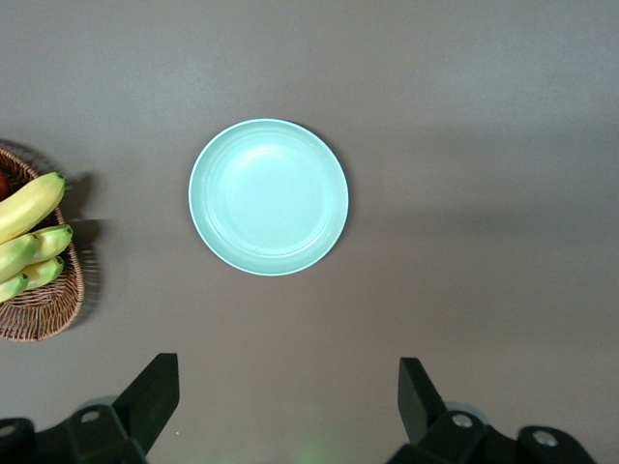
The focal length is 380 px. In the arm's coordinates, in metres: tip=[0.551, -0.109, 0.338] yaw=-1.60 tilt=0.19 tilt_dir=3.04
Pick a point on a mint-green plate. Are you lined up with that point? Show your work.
Mint-green plate: pixel (269, 190)
Where the gripper would land: (307, 213)
Offset right in the picture ≈ -0.049 m
Offset up in the picture ≈ 0.031 m
Picture right, in the arm's axes = (cos(yaw), sin(yaw)) = (cos(-1.60), sin(-1.60)) = (-0.029, -1.000)
Picture up, in the arm's axes = (-sin(yaw), cos(yaw)) = (1.000, -0.029)
Move = offset right · picture right + offset up · picture up = -0.049 · (-0.029, -1.000) + 0.031 · (1.000, -0.029) = (0.032, 0.048) m
Target = tip + move = (0.551, -0.109) + (0.032, 0.048) = (0.583, -0.061) m
Distance to move = √(0.032² + 0.048²) = 0.058 m
Lined up (within 0.02 m)? 0.058 ≥ 0.02, so no
